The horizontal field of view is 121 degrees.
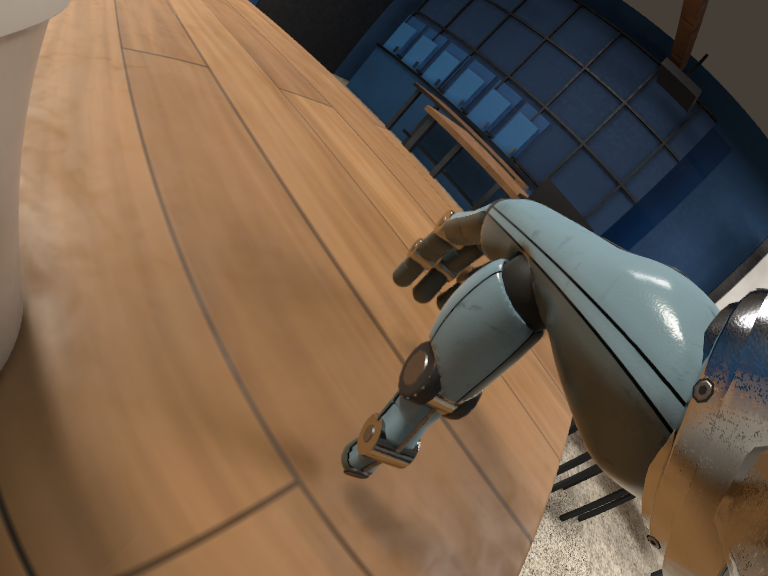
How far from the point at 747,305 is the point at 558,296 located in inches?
1.75

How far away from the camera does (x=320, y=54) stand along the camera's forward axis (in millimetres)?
4434

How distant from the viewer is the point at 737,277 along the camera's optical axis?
2573 millimetres

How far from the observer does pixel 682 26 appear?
6.335ft

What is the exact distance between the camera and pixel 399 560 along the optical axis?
0.143 meters

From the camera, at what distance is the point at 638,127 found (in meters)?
2.927

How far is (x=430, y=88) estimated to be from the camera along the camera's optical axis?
13.306 feet

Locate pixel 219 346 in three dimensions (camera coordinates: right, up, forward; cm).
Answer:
(-8.0, -2.8, 16.3)

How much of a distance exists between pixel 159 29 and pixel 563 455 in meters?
2.654

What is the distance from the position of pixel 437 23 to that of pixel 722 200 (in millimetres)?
4184

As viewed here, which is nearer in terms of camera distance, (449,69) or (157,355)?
(157,355)

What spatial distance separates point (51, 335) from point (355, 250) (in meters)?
0.235

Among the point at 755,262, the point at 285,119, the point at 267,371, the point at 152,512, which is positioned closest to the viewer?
the point at 152,512

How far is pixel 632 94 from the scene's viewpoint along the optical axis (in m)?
2.856

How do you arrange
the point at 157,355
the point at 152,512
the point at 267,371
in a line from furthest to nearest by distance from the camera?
1. the point at 267,371
2. the point at 157,355
3. the point at 152,512

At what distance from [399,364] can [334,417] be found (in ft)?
0.246

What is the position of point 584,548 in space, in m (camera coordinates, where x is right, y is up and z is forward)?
(1.154, -1.499, 1.489)

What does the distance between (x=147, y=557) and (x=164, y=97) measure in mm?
343

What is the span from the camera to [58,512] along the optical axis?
70mm

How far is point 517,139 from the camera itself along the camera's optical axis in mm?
3656

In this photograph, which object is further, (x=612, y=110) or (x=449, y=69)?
(x=449, y=69)

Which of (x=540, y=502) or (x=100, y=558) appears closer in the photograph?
(x=100, y=558)

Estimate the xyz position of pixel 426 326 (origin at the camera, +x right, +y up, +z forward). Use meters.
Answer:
(0.035, -0.032, 0.300)
